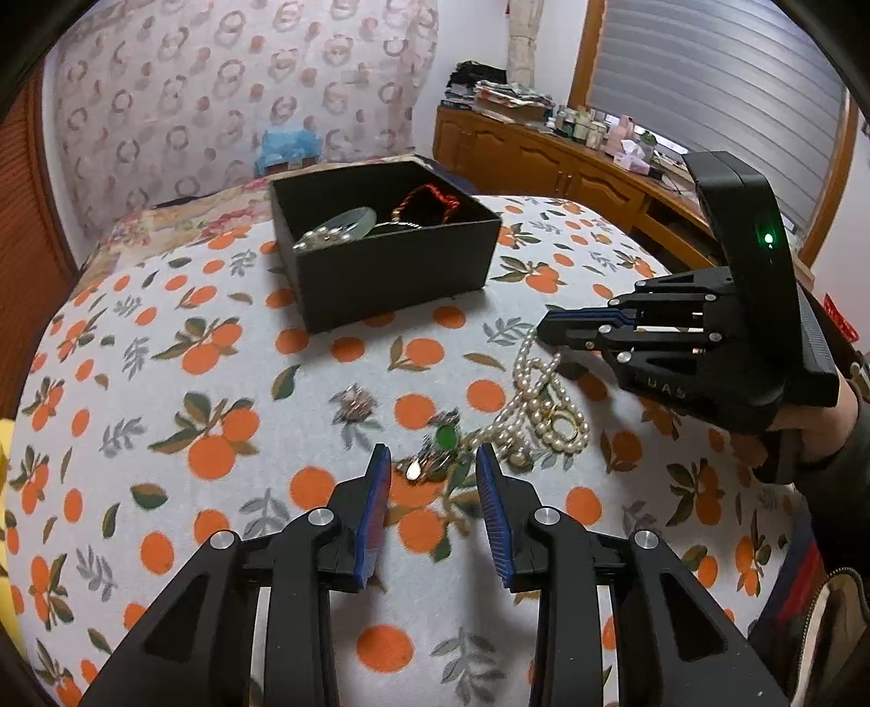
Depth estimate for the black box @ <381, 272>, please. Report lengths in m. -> 0.18m, roughly.
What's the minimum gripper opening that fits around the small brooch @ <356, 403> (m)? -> It's about 0.02m across.
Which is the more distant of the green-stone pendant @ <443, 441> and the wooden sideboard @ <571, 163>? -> The wooden sideboard, I'd say.
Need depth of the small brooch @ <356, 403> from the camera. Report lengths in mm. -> The camera is 164mm from the small brooch @ <356, 403>.
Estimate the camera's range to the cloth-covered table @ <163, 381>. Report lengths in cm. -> I'd estimate 15cm.
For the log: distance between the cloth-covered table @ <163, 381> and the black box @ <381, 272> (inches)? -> The distance is about 6in.
